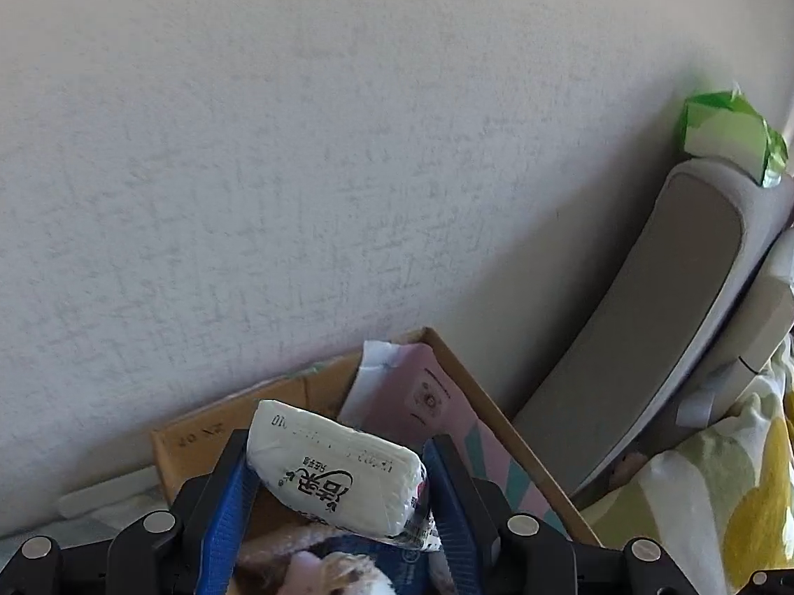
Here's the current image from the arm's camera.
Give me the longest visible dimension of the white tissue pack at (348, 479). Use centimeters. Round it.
5 cm
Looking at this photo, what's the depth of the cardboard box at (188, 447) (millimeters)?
234 mm
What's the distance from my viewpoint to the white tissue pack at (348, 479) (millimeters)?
100 mm
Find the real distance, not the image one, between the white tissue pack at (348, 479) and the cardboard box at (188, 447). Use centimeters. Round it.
16 cm
